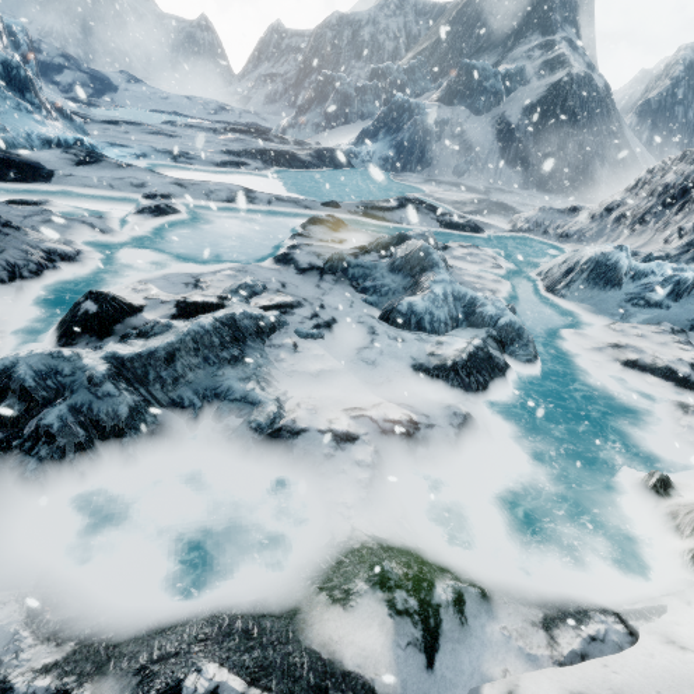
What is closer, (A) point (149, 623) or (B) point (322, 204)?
(A) point (149, 623)

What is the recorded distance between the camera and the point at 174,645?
9.16 ft

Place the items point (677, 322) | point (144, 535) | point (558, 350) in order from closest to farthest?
point (144, 535)
point (558, 350)
point (677, 322)

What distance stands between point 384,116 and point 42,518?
1576 inches

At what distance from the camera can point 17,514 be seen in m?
3.99

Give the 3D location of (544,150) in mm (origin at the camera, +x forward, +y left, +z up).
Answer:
(36545, -17031, 16942)

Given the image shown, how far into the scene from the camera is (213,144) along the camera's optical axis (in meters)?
28.3

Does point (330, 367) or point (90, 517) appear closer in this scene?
point (90, 517)

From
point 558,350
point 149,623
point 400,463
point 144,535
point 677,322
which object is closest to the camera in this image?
point 149,623

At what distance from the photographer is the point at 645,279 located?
11.3 meters

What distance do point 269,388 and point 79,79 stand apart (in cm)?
7060

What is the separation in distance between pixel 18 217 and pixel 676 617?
40.6ft

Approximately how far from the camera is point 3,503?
4003 mm

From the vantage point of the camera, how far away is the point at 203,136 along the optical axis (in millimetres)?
32500

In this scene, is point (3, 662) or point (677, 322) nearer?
point (3, 662)

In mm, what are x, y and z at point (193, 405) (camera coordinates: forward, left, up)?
(5252, 1740, -638)

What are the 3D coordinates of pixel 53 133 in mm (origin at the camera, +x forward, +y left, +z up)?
(18310, 12184, 8936)

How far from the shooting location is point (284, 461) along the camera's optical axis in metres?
4.85

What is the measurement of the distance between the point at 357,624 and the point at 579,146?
4305 centimetres

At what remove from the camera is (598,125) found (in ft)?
122

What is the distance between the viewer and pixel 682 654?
3.44m

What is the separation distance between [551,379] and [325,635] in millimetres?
6247

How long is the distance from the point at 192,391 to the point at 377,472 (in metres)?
2.34
